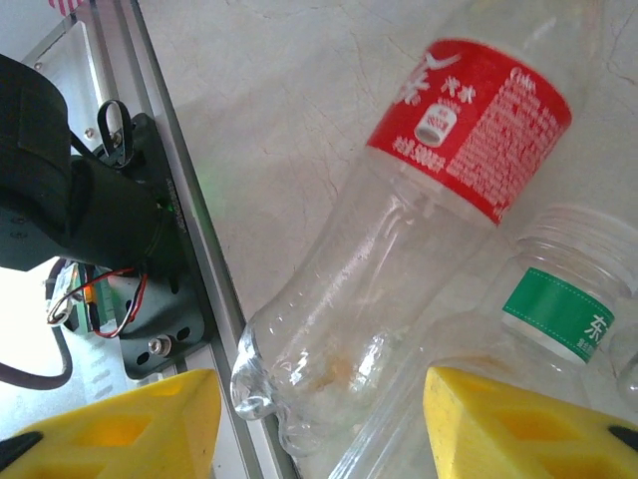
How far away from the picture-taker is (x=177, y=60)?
0.329m

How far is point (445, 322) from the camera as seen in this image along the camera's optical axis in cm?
18.3

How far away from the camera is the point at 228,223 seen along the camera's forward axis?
25.9 cm

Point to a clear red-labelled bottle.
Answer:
(349, 289)

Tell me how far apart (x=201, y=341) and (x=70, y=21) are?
409mm

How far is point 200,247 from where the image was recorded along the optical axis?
0.861ft

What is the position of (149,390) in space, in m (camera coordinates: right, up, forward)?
(-0.033, -0.030, 0.078)

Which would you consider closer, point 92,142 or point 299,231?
point 299,231

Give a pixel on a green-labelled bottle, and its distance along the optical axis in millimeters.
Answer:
(553, 314), 129 millimeters

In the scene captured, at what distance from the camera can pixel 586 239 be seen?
0.136 metres

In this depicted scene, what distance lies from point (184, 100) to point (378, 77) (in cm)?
16.1

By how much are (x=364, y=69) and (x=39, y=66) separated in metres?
0.393

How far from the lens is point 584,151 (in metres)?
0.179

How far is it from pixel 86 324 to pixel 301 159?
0.664 feet

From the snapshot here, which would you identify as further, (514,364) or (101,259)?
(101,259)

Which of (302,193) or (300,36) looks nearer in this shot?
(302,193)

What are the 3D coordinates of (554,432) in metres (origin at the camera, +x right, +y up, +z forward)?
(0.042, -0.033, 0.067)

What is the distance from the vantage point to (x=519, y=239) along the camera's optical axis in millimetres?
153

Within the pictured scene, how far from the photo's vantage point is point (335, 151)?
0.778 feet
